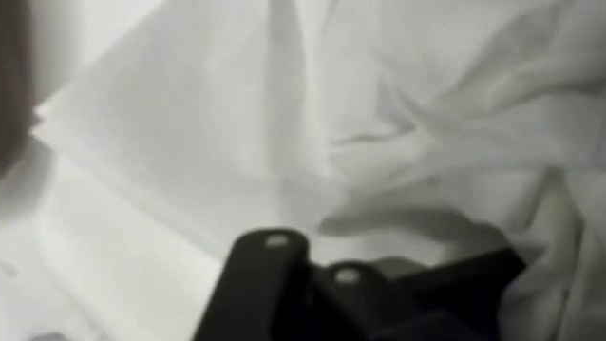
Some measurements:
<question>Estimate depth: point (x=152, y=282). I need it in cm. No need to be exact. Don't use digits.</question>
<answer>Twenty-five centimetres</answer>
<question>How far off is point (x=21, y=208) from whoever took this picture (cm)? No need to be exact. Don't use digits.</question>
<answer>Twenty-six centimetres</answer>
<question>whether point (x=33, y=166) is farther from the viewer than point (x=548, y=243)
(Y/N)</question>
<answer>Y</answer>
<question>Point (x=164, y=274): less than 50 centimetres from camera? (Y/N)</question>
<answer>Y</answer>
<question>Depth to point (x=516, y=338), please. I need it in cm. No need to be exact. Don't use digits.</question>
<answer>Twelve centimetres</answer>
